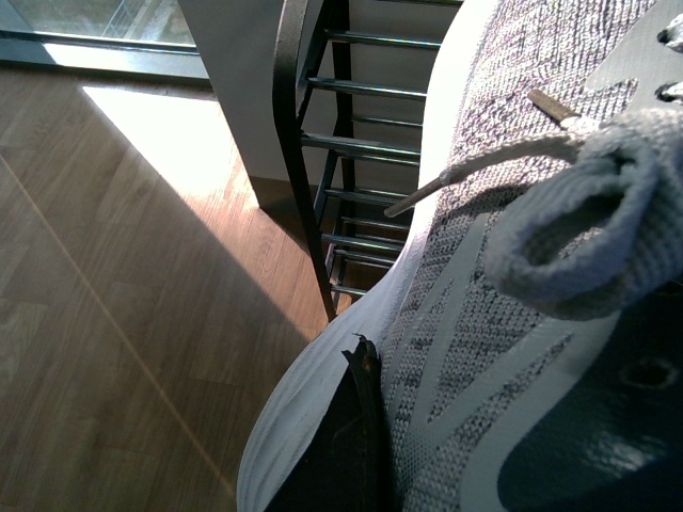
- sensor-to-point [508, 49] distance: 10.4 centimetres.
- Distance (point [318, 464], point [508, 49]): 10.2 centimetres.
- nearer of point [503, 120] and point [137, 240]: Point [503, 120].
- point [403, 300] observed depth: 9.7 centimetres.
